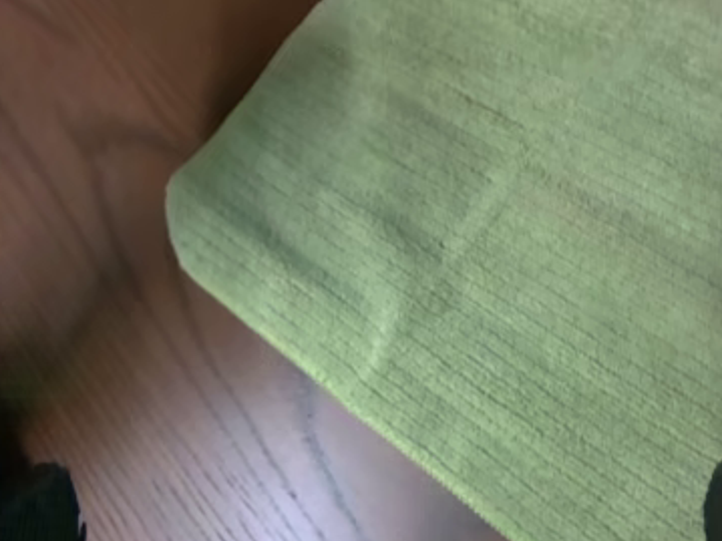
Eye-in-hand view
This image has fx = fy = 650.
the cloth near 628,218 distance from lens: 0.279 metres
camera-to-point at 266,29 distance: 0.374 metres
camera depth of the point at 548,119: 0.301 metres
camera depth of the point at 449,77: 0.325 metres
additional distance the point at 43,107 beyond the point at 656,27: 0.132 metres
depth to the point at 642,342: 0.266 metres
the point at 459,143 depth: 0.314 metres
range the cloth near 628,218 to the point at 642,342: 0.054 metres
